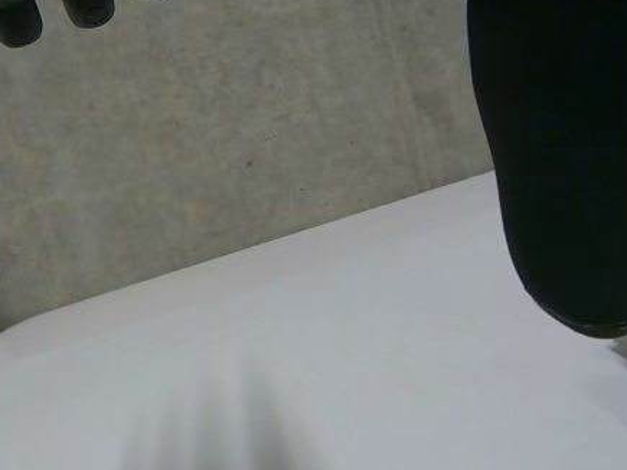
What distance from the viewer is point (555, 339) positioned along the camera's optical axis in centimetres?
31.5

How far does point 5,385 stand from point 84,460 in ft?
0.671

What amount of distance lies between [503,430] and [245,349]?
0.674 feet

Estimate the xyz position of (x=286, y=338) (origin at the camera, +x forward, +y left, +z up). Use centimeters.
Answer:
(41.4, 2.1, -7.4)

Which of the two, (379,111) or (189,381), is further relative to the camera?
(379,111)

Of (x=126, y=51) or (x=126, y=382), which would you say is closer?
(x=126, y=382)

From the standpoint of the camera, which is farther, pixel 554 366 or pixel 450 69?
pixel 450 69

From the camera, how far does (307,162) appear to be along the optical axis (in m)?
0.701

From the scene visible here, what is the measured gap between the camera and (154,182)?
0.673 metres

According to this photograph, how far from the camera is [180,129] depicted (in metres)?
0.665

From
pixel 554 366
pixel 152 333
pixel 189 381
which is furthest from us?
pixel 152 333

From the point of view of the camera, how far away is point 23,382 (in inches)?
18.56

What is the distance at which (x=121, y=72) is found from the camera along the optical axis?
25.16 inches

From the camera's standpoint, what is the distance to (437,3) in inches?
27.13

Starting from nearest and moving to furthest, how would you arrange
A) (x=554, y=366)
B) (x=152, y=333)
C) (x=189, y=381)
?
(x=554, y=366) < (x=189, y=381) < (x=152, y=333)

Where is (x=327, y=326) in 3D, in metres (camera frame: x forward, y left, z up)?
(0.414, -0.010, -0.065)

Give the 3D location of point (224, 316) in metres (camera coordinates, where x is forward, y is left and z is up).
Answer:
(0.494, 0.079, -0.071)

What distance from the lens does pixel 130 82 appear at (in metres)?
0.643

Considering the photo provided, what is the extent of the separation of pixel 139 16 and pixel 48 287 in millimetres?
346

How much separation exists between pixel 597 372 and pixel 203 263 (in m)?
0.500

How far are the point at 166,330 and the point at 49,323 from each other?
214 mm

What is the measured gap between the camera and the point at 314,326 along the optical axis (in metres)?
0.420

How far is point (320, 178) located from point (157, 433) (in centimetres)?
43.3
